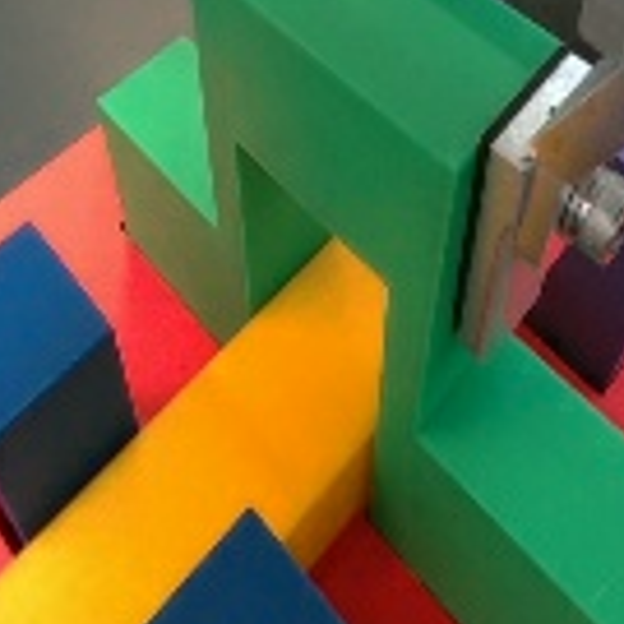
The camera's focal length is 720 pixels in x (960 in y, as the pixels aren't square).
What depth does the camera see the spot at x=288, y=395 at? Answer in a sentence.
I'd say 16.7 centimeters.

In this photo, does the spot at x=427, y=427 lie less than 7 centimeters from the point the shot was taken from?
No.

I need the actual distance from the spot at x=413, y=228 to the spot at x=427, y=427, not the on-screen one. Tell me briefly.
Close to 4.2 centimeters.

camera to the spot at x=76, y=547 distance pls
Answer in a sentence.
I'd estimate 14.9 centimeters.

